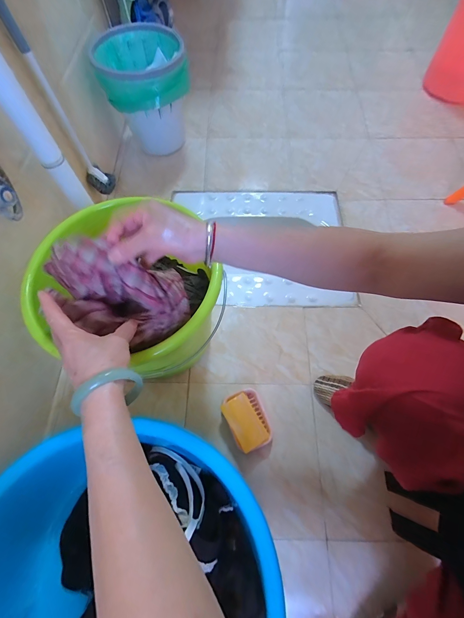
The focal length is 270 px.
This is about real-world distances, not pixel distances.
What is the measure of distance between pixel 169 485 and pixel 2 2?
90.1 cm

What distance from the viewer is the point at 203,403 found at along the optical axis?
636 mm

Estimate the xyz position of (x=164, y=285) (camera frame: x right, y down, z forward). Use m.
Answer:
(-0.098, -0.034, 0.389)

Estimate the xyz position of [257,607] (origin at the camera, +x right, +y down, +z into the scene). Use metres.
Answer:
(0.037, 0.432, 0.387)

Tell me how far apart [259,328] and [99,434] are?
523mm

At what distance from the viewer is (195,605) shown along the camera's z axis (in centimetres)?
16.5

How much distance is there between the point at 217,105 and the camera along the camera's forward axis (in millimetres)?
1090

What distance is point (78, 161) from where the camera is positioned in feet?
2.390

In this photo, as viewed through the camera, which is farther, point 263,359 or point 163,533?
point 263,359

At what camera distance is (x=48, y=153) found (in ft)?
1.737

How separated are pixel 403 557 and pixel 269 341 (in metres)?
0.490

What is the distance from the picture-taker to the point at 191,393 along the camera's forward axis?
644mm

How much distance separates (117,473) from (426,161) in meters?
1.309

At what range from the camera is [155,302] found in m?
0.360

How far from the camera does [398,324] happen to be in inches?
28.89

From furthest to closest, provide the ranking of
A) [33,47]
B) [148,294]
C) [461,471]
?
[33,47] > [148,294] > [461,471]

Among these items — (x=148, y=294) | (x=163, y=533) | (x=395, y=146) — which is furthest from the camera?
(x=395, y=146)

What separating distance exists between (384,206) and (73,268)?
95.5cm

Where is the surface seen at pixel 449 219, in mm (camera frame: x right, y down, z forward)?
(724, -299, 891)

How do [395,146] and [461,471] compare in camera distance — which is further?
[395,146]

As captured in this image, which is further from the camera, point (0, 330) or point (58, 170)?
point (58, 170)

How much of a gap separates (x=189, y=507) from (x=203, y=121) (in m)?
1.207

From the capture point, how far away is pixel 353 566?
1.687 ft
